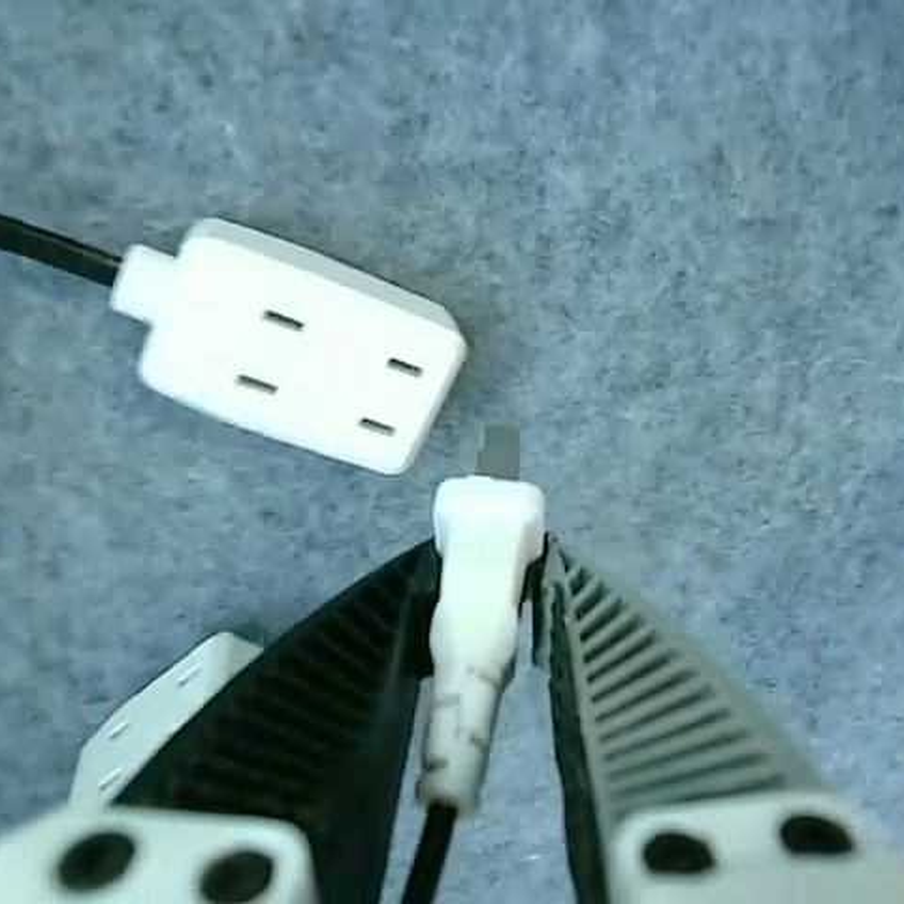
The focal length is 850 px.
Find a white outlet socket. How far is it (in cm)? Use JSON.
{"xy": [302, 351], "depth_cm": 14.2}
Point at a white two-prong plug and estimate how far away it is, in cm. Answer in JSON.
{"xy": [471, 624], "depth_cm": 11.7}
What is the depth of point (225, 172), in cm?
14.7
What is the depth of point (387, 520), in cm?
18.4
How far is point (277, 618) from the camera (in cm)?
18.9
